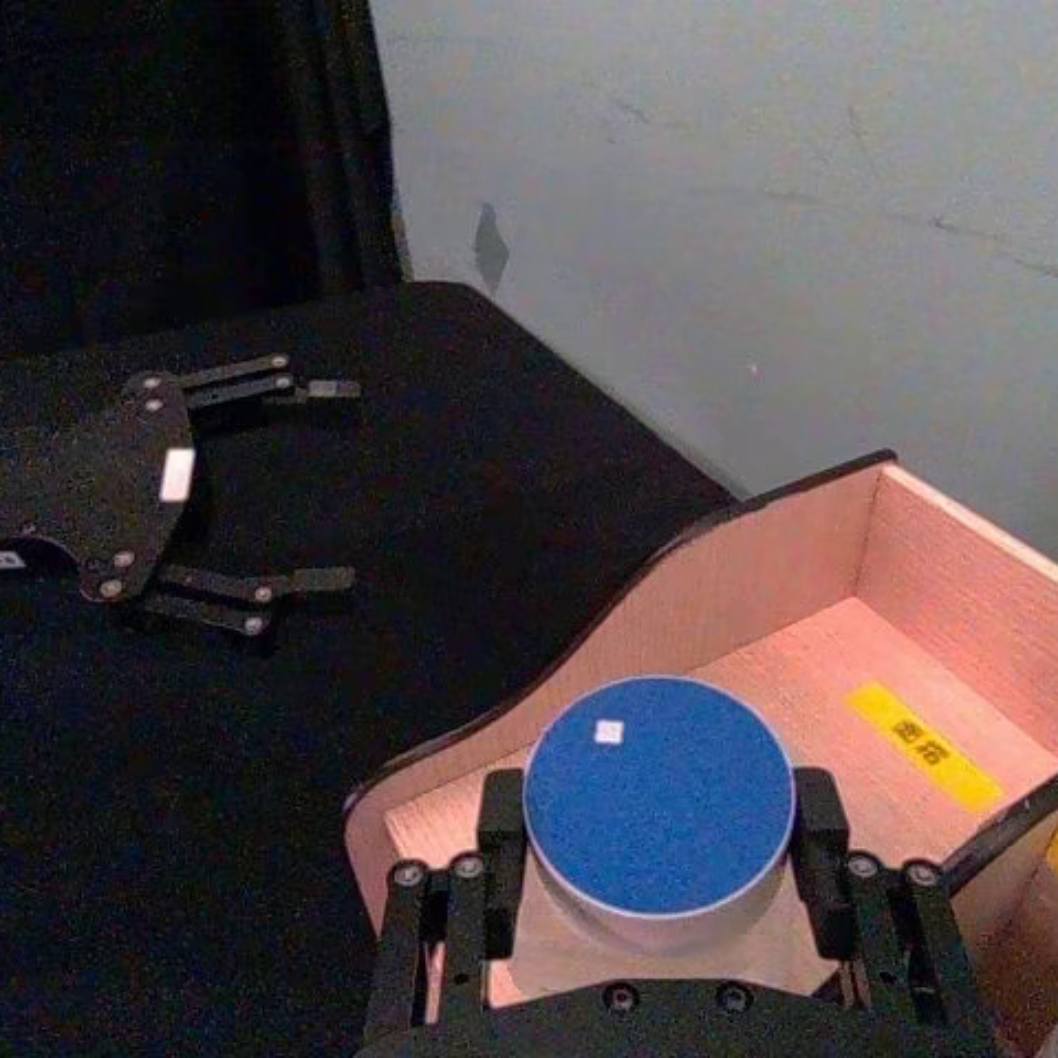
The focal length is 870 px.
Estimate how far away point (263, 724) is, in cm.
36.8
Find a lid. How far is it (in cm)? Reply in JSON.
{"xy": [660, 799], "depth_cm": 14.8}
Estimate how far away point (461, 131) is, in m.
0.696
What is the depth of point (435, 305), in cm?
74.1
